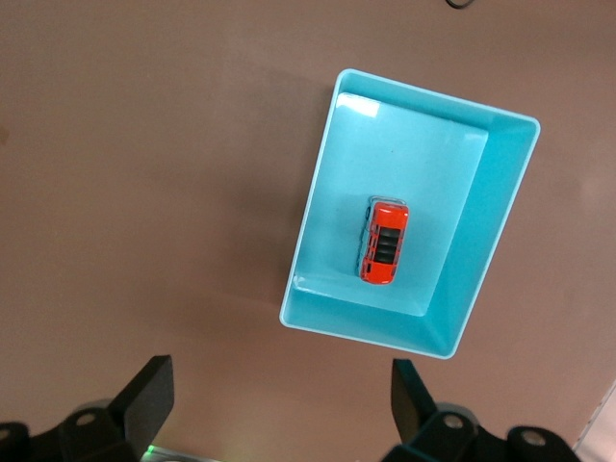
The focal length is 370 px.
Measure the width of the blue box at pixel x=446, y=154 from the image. 26 cm.
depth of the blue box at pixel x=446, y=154 53 cm.
